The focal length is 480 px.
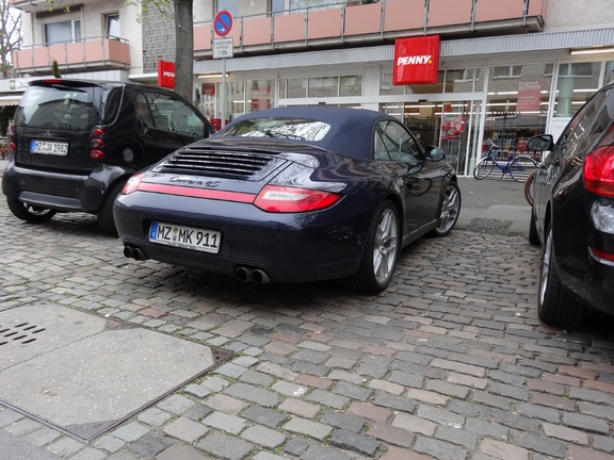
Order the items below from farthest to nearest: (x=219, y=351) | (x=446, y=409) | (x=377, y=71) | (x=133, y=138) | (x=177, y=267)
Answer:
1. (x=377, y=71)
2. (x=133, y=138)
3. (x=177, y=267)
4. (x=219, y=351)
5. (x=446, y=409)

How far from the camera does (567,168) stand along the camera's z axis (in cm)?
312

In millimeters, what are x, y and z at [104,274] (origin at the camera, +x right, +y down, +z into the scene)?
(-1755, 384, 4188)

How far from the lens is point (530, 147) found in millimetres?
5171

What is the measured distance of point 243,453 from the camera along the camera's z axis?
6.38 ft

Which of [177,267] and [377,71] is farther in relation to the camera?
[377,71]

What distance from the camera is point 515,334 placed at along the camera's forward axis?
125 inches

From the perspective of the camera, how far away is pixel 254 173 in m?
3.29

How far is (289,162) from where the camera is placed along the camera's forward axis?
10.9 feet

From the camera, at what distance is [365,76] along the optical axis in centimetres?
1649

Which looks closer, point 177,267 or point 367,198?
point 367,198

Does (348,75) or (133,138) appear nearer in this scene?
(133,138)

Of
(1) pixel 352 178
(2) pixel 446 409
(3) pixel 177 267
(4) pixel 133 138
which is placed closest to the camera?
(2) pixel 446 409

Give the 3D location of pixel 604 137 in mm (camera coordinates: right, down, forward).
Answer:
(1633, -505, 2654)

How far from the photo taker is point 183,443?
2.00 m

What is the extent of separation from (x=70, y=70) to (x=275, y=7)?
12.4 metres

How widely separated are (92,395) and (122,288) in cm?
163

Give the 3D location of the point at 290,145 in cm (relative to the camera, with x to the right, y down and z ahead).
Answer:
(-13, -65, 368)

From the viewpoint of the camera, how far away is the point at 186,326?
3.15 m

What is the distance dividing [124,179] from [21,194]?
1.30 metres

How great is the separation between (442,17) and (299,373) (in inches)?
551

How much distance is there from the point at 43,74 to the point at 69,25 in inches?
126

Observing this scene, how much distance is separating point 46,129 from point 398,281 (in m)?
4.12
